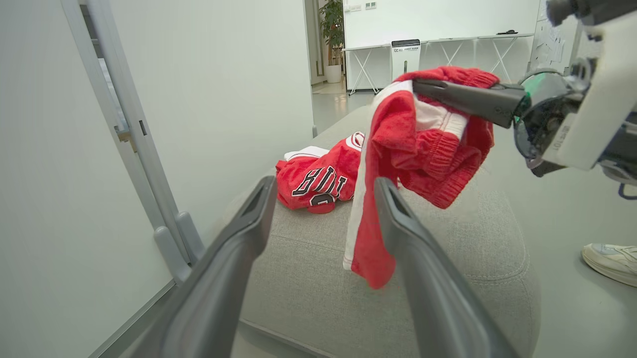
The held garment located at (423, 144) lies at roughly 17 centimetres from the camera.
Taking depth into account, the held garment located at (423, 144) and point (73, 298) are 65 centimetres apart.
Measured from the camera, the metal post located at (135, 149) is 53 centimetres away.
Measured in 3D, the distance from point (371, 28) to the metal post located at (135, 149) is 336 centimetres.
